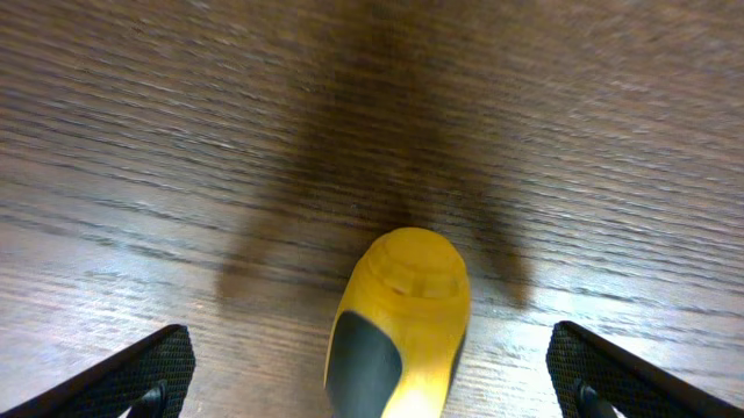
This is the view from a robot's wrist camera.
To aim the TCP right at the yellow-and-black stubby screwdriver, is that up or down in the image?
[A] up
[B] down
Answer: A
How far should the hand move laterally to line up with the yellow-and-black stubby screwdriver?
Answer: Right: 0.7 centimeters
